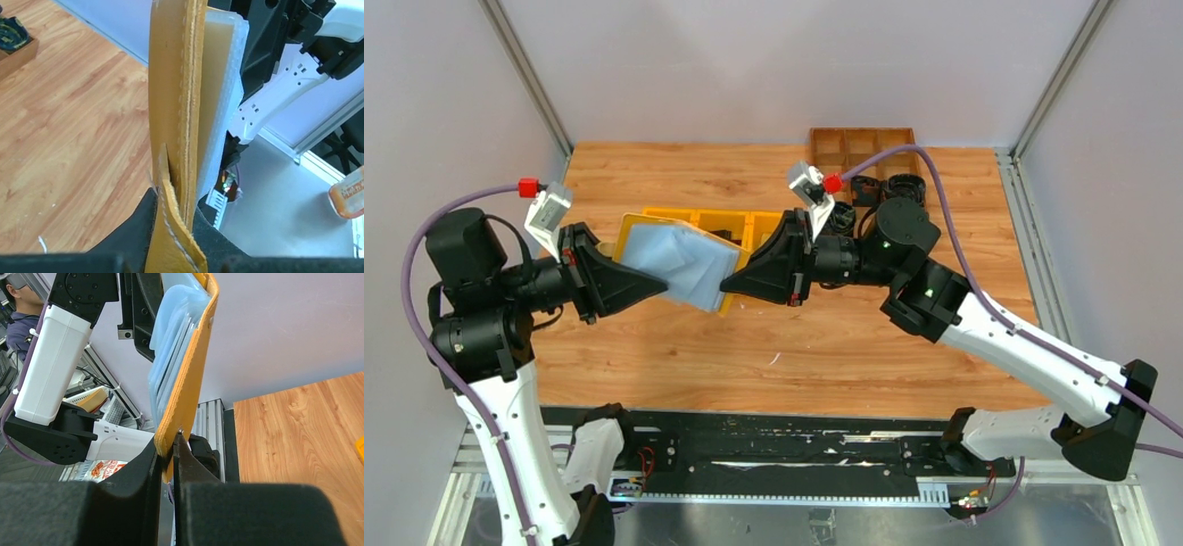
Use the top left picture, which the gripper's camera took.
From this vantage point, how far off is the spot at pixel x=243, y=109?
25.1 inches
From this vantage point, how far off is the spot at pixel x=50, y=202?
22.0 inches
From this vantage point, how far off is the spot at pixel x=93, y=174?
24.9 inches
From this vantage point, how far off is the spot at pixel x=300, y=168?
38.8 inches
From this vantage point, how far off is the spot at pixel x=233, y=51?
3.8 inches
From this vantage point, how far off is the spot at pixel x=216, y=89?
3.8 inches
